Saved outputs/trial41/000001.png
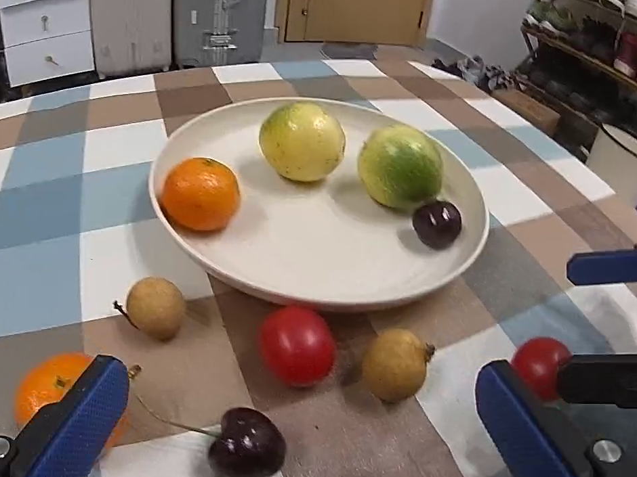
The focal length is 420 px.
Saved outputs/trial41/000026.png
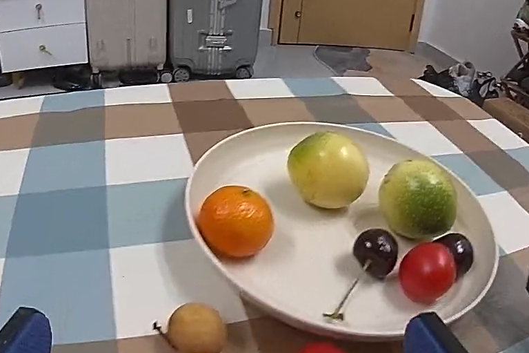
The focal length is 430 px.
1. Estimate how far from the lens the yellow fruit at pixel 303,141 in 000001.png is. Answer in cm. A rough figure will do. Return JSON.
{"estimate_cm": 28}
